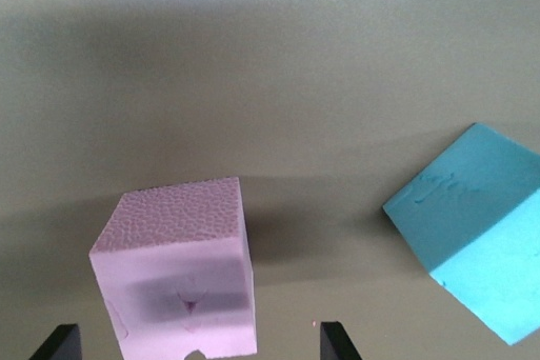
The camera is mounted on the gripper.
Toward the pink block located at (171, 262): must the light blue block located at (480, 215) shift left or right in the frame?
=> left
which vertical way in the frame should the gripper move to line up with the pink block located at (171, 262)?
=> up
